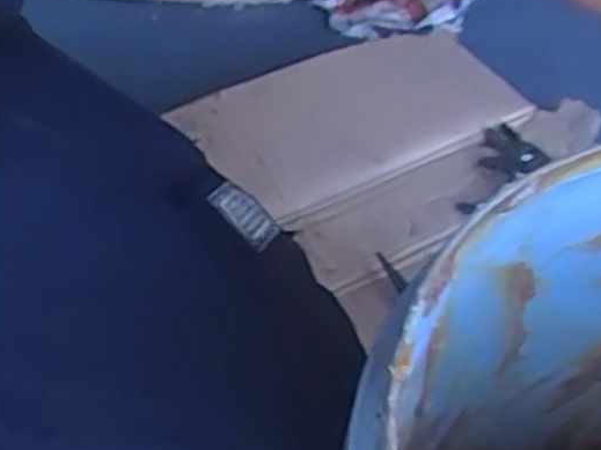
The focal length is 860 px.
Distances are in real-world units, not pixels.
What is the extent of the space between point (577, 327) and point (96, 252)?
252mm

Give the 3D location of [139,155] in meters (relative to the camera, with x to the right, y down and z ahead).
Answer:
(-0.083, -0.036, 0.439)

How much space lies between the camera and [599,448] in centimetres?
55.9

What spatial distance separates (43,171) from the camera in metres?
0.428

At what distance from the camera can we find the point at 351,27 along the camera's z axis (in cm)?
102.2

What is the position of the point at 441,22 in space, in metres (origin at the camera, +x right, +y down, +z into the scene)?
(0.164, -0.237, 1.019)

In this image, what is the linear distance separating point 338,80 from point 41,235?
58.3 cm

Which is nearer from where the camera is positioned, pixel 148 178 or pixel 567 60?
pixel 148 178

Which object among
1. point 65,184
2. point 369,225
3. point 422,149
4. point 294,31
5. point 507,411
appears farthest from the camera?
point 294,31

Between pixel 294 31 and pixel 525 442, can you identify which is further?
pixel 294 31

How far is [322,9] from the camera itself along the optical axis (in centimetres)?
104.0

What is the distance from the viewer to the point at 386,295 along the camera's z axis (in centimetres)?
76.0

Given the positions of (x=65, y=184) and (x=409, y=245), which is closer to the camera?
(x=65, y=184)

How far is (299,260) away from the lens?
1.668ft

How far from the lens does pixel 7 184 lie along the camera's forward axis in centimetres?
42.5

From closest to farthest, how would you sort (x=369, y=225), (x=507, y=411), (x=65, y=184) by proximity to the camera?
(x=65, y=184)
(x=507, y=411)
(x=369, y=225)

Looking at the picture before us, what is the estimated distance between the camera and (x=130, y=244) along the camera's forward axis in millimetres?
430

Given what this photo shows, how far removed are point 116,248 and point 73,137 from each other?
0.061m

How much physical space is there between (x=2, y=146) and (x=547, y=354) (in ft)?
1.003

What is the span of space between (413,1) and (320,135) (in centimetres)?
26.0

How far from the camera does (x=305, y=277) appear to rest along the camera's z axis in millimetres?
505

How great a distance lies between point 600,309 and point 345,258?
36.1 centimetres

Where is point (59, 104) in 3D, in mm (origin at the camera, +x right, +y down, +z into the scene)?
(-123, -62, 435)
